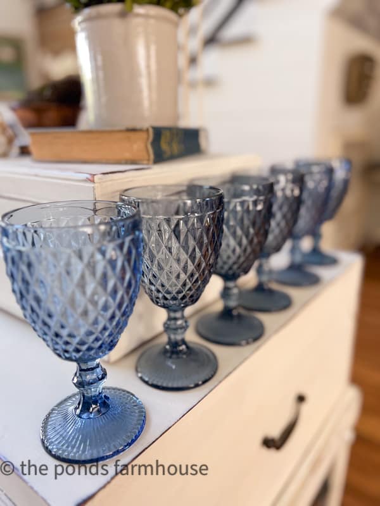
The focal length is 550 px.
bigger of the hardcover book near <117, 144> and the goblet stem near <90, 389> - The hardcover book.
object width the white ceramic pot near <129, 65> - 13.0 centimeters.
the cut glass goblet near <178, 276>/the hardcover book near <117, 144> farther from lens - The hardcover book.
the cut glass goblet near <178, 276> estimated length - 16.6 centimeters.
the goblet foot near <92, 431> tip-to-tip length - 7.9 centimeters.
